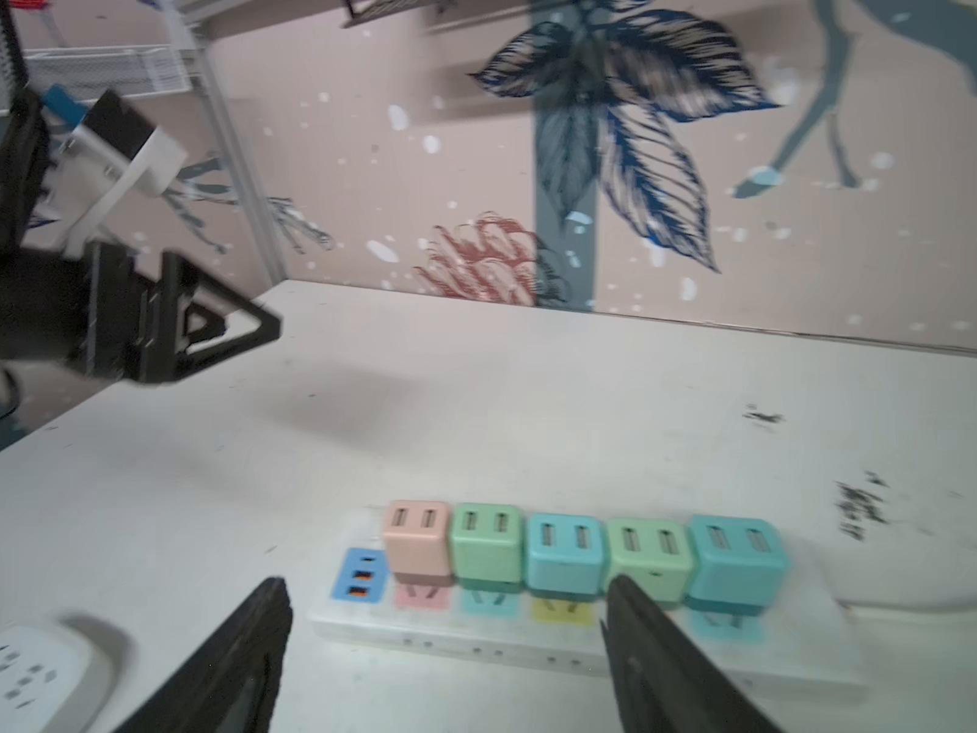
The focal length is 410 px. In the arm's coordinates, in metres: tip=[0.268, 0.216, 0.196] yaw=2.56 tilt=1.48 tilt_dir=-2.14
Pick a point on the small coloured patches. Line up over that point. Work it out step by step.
Small coloured patches: at (560, 611)
Where the gripper would land: below the picture
Offset right in the picture ≈ 0.046 m
Offset up in the picture ≈ 0.073 m
Picture right, in the arm's axes = (cos(yaw), sin(yaw)) = (cos(2.56), sin(2.56)) = (-0.836, 0.549)
Picture up, in the arm's axes = (-sin(yaw), cos(yaw)) = (-0.549, -0.836)
Move = offset right × picture right + offset up × picture up = 0.046 × (-0.836, 0.549) + 0.073 × (-0.549, -0.836) = (-0.079, -0.036) m
Target = tip + move = (0.268, 0.216) + (-0.079, -0.036) = (0.189, 0.180) m
Length of the move = √((-0.079)² + (-0.036)²) = 0.087 m
Lined up already (within 0.02 m)? 0.087 ≥ 0.02, so no
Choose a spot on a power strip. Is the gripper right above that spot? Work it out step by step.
Power strip: at (496, 642)
Where the gripper would land: below the picture
Offset right in the picture ≈ 0.008 m
Offset up in the picture ≈ 0.063 m
Picture right, in the arm's axes = (cos(yaw), sin(yaw)) = (cos(2.56), sin(2.56)) = (-0.836, 0.549)
Picture up, in the arm's axes = (-sin(yaw), cos(yaw)) = (-0.549, -0.836)
Move = offset right × picture right + offset up × picture up = 0.008 × (-0.836, 0.549) + 0.063 × (-0.549, -0.836) = (-0.041, -0.048) m
Target = tip + move = (0.268, 0.216) + (-0.041, -0.048) = (0.227, 0.168) m
Length of the move = √((-0.041)² + (-0.048)²) = 0.063 m
Lined up (within 0.02 m)? 0.063 ≥ 0.02, so no
